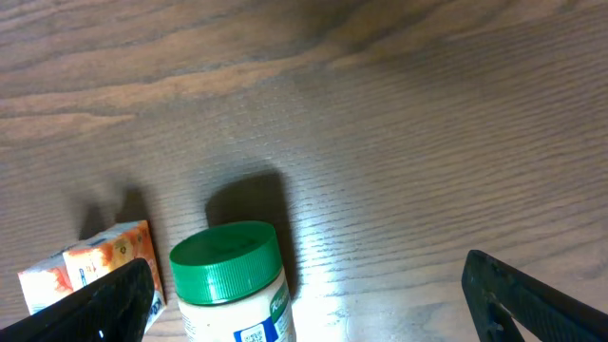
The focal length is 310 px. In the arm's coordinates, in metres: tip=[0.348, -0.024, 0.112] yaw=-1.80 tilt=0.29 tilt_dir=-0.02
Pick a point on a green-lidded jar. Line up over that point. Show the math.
Green-lidded jar: pixel (226, 264)
Where the gripper would land: (313, 194)
Gap right in the picture ≈ -0.042 m
Gap up in the picture ≈ -0.023 m
Picture right, in the arm's axes = (cos(yaw), sin(yaw)) = (cos(-1.80), sin(-1.80)) = (-0.227, -0.974)
Picture up, in the arm's axes = (-sin(yaw), cos(yaw)) = (0.974, -0.227)
Move = gap right · picture right + gap up · picture up = -0.042 · (-0.227, -0.974) + (-0.023) · (0.974, -0.227) = (-0.013, 0.046) m
Target = tip + move = (0.348, -0.024) + (-0.013, 0.046) = (0.335, 0.022) m
Length of the move = √((-0.013)² + 0.046²) = 0.048 m
Lined up before moving (within 0.02 m)? 0.048 ≥ 0.02, so no
